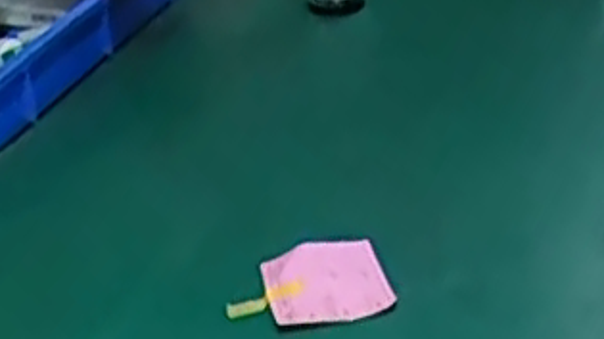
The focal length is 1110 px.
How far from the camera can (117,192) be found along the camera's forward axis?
3.126 ft

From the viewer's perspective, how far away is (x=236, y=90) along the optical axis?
1.209 m

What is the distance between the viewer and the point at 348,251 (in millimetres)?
812

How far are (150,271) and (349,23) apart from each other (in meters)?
0.484

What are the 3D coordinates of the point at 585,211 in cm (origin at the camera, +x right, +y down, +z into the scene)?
(21.5, 3.2, 84.7)

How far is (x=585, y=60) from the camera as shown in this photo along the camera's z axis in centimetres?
103.9

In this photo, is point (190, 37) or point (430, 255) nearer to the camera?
point (430, 255)

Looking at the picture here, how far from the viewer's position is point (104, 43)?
3.758 ft

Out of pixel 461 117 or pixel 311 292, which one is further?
pixel 461 117

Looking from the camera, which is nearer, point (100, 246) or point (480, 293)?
point (480, 293)

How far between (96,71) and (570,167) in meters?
0.556

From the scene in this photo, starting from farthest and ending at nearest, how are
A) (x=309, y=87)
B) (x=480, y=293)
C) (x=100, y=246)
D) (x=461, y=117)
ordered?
1. (x=309, y=87)
2. (x=461, y=117)
3. (x=100, y=246)
4. (x=480, y=293)

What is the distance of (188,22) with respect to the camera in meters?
1.265

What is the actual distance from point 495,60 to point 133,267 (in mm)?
442

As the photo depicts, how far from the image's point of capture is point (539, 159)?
91.5 centimetres

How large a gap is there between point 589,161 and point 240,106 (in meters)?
0.428

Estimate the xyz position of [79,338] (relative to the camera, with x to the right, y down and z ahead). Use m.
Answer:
(-0.154, 0.116, 0.771)

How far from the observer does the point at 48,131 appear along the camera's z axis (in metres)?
1.075

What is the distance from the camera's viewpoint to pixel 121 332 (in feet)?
2.531

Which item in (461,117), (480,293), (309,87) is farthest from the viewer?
(309,87)

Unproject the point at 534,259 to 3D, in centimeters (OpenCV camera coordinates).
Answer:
(16.6, 6.4, 80.2)

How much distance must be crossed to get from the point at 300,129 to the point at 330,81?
71mm

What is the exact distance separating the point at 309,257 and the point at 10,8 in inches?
22.56
